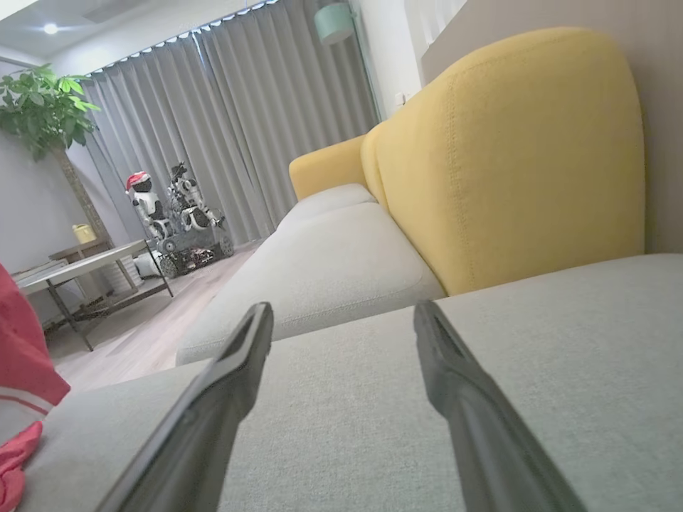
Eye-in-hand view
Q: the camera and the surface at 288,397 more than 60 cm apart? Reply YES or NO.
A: NO.
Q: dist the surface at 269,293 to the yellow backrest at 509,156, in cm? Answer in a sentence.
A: distance from the surface at 269,293 to the yellow backrest at 509,156 is roughly 50.8 cm
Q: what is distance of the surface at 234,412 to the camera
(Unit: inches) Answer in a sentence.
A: From where the picture was taken, the surface at 234,412 is about 3.0 in away.
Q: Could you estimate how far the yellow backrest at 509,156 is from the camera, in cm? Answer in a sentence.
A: The yellow backrest at 509,156 has a depth from the camera of 51.1 cm.
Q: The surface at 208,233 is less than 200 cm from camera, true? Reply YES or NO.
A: NO.
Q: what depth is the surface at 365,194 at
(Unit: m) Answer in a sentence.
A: The z-distance from the camera to the surface at 365,194 is 2.054 m.
